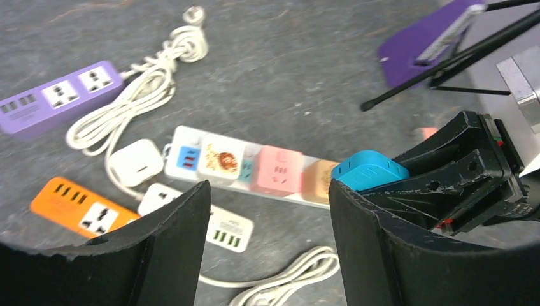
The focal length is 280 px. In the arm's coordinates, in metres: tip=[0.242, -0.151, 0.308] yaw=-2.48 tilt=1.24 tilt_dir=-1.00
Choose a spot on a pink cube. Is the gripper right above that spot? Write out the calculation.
Pink cube: pixel (276, 181)
Where the gripper would land: (222, 229)
Error right in the image: about 0.064 m
Error up in the image: about 0.061 m
Image right, in the arm's axes = (cos(yaw), sin(yaw)) = (cos(-2.48), sin(-2.48)) = (-0.789, -0.614)
Image up, in the arm's axes = (-sin(yaw), cos(yaw)) = (0.614, -0.789)
Move = error right * image right + error up * image up = 0.064 * (-0.789, -0.614) + 0.061 * (0.614, -0.789) = (-0.013, -0.087) m
Goal = tip + move = (0.242, -0.151) + (-0.013, -0.087) = (0.229, -0.238) m
Distance to move = sqrt((-0.013)^2 + (-0.087)^2) = 0.088 m
Lined up (within 0.02 m)? 0.088 >= 0.02, so no
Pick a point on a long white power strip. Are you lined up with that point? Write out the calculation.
Long white power strip: pixel (184, 151)
Where the gripper would land: (222, 229)
Error right in the image: about -0.063 m
Error up in the image: about 0.110 m
Image right, in the arm's axes = (cos(yaw), sin(yaw)) = (cos(-2.48), sin(-2.48)) = (-0.789, -0.614)
Image up, in the arm's axes = (-sin(yaw), cos(yaw)) = (0.614, -0.789)
Move = error right * image right + error up * image up = -0.063 * (-0.789, -0.614) + 0.110 * (0.614, -0.789) = (0.117, -0.048) m
Goal = tip + move = (0.242, -0.151) + (0.117, -0.048) = (0.359, -0.199) m
Distance to move = sqrt(0.117^2 + (-0.048)^2) = 0.126 m
Lined up (within 0.02 m)? 0.126 >= 0.02, so no
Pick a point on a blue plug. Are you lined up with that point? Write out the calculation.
Blue plug: pixel (368, 170)
Where the gripper would land: (222, 229)
Error right in the image: about 0.103 m
Error up in the image: about 0.035 m
Image right, in the arm's axes = (cos(yaw), sin(yaw)) = (cos(-2.48), sin(-2.48)) = (-0.789, -0.614)
Image up, in the arm's axes = (-sin(yaw), cos(yaw)) = (0.614, -0.789)
Move = error right * image right + error up * image up = 0.103 * (-0.789, -0.614) + 0.035 * (0.614, -0.789) = (-0.060, -0.091) m
Goal = tip + move = (0.242, -0.151) + (-0.060, -0.091) = (0.182, -0.242) m
Distance to move = sqrt((-0.060)^2 + (-0.091)^2) = 0.109 m
Lined up (within 0.02 m)? 0.109 >= 0.02, so no
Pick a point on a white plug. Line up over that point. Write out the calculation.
White plug: pixel (135, 162)
Where the gripper would land: (222, 229)
Error right in the image: about -0.130 m
Error up in the image: about 0.092 m
Image right, in the arm's axes = (cos(yaw), sin(yaw)) = (cos(-2.48), sin(-2.48)) = (-0.789, -0.614)
Image up, in the arm's axes = (-sin(yaw), cos(yaw)) = (0.614, -0.789)
Move = error right * image right + error up * image up = -0.130 * (-0.789, -0.614) + 0.092 * (0.614, -0.789) = (0.159, 0.007) m
Goal = tip + move = (0.242, -0.151) + (0.159, 0.007) = (0.401, -0.144) m
Distance to move = sqrt(0.159^2 + 0.007^2) = 0.159 m
Lined up to begin with (within 0.02 m)? 0.159 >= 0.02, so no
